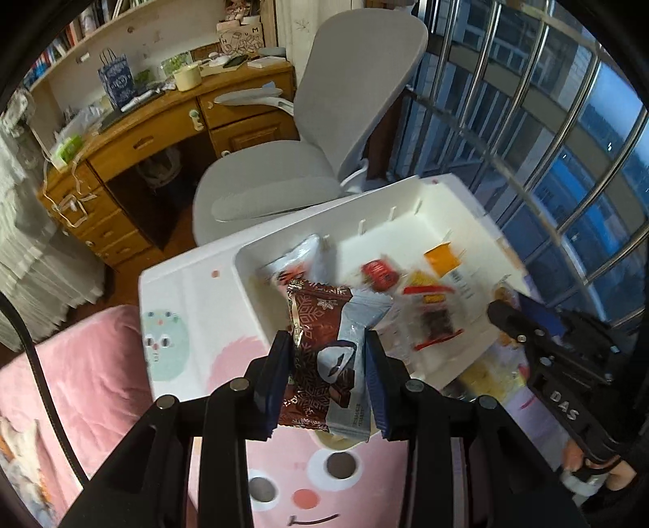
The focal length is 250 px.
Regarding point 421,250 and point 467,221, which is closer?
point 467,221

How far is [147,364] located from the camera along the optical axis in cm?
29.9

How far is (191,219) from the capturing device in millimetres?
1229

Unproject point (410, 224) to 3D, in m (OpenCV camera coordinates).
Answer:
(0.148, -0.086, 0.399)

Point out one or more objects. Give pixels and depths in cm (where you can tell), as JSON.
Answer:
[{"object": "cardboard box", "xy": [241, 37]}, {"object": "brown snack pack", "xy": [320, 345], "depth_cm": 11.3}]

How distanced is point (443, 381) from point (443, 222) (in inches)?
9.82

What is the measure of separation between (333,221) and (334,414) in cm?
25.9

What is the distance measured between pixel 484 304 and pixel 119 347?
0.753m

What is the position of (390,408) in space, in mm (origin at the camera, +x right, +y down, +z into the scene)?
(22, 43, 70)

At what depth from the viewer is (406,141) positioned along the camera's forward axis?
28.59 inches

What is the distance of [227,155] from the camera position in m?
0.786

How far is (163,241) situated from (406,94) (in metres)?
1.325

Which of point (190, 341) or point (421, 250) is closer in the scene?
point (190, 341)

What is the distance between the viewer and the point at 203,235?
635 millimetres

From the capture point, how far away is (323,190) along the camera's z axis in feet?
1.375

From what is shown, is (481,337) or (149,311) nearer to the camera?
(481,337)

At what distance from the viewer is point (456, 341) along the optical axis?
304 mm

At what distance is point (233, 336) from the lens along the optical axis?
0.322 metres
